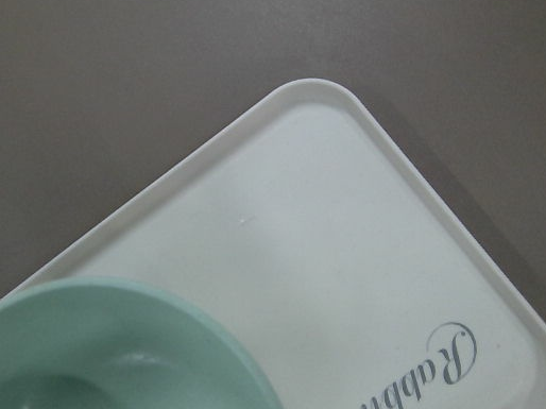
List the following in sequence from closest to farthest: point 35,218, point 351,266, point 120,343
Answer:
point 120,343
point 351,266
point 35,218

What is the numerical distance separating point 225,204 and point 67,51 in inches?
5.81

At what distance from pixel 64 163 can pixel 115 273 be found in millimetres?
79

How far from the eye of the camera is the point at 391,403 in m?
0.260

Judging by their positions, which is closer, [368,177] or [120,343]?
[120,343]

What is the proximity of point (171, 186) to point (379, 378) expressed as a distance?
159 millimetres

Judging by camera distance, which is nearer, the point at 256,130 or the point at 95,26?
the point at 256,130

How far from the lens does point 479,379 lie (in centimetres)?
25.5

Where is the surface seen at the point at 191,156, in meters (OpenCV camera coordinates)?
(-0.047, -0.028, 0.285)

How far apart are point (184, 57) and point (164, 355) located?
0.592ft

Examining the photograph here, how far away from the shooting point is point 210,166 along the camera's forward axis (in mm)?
291

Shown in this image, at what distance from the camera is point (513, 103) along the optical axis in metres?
0.274

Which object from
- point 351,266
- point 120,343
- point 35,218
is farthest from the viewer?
point 35,218

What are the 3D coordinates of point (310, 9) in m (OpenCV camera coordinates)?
(0.022, -0.116, 0.298)

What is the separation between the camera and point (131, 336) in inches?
8.44

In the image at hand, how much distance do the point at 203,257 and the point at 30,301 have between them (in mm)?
111

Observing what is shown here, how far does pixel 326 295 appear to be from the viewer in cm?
27.2

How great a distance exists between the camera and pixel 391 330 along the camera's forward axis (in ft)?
0.869

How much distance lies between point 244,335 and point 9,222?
0.548 ft

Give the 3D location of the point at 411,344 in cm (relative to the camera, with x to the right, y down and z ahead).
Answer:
(7.4, 7.5, 26.2)

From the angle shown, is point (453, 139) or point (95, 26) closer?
point (453, 139)

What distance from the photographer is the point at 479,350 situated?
0.257m

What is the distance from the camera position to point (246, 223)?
0.284 meters
